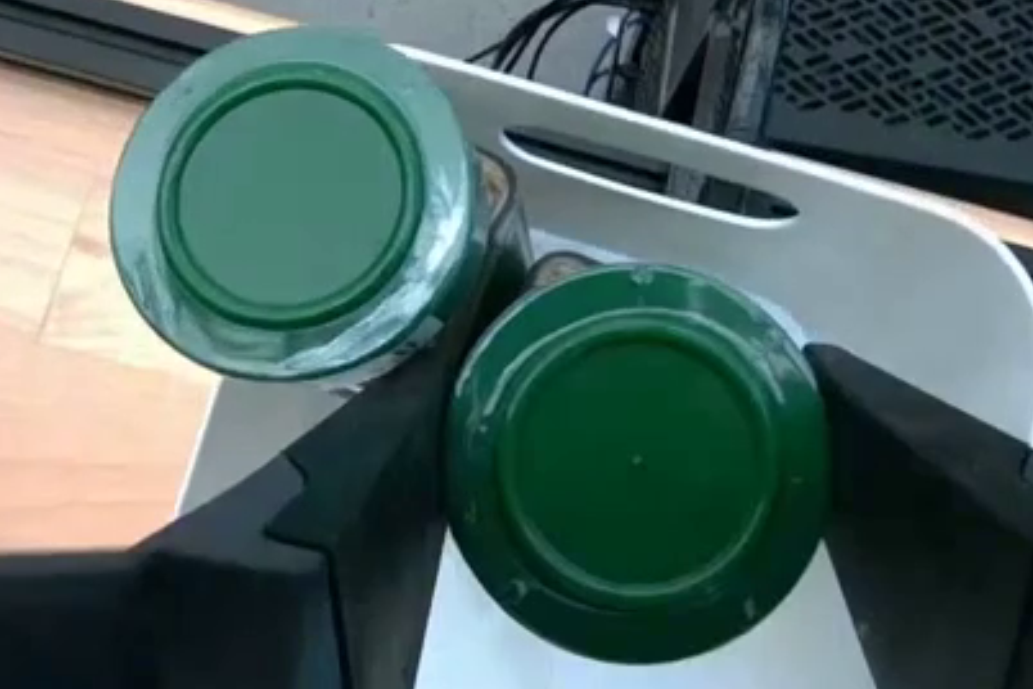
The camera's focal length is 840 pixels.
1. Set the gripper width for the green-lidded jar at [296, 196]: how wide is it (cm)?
4.4
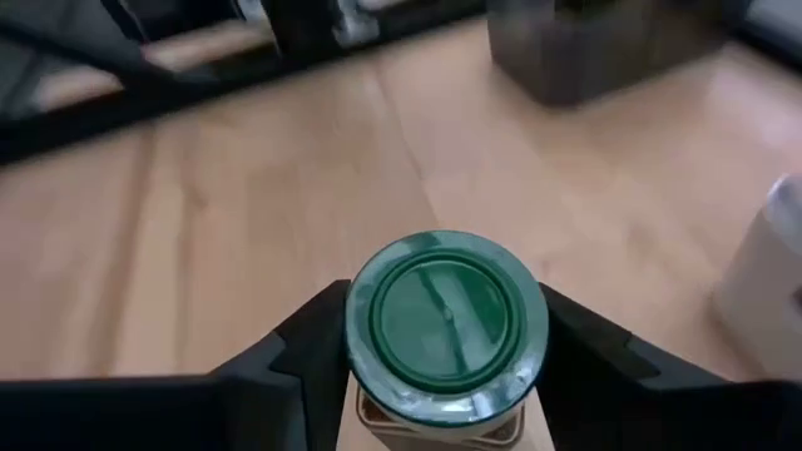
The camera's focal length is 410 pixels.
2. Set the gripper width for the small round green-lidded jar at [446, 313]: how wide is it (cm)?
4.3
